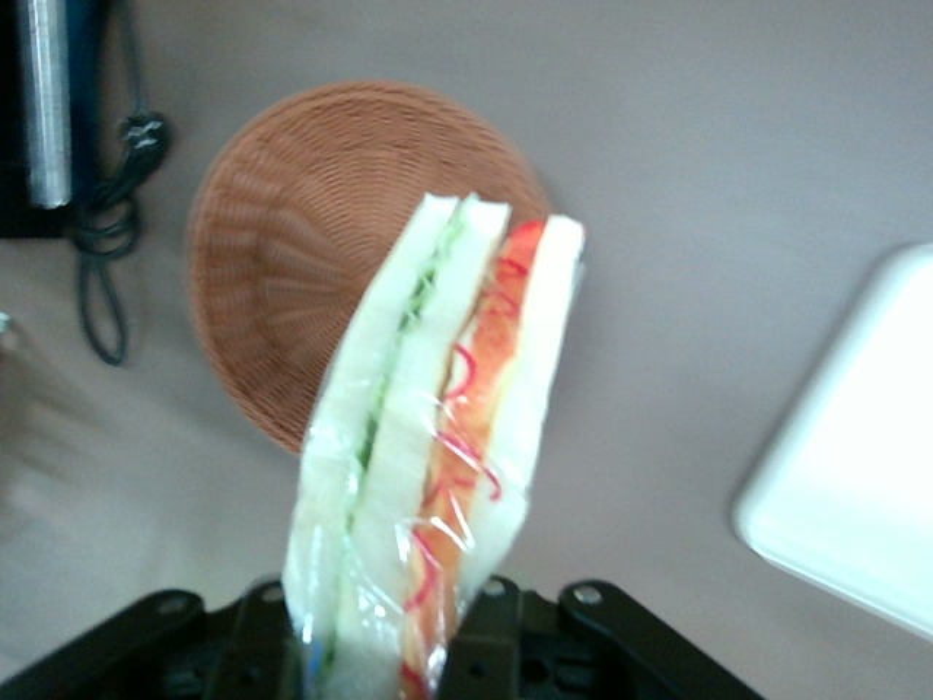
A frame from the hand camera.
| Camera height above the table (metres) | 0.460 |
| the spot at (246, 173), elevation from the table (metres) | 0.042 |
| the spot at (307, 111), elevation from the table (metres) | 0.049 |
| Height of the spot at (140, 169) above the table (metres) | 0.015 |
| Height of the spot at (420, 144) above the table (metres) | 0.023 |
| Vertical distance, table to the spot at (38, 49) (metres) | 0.106 |
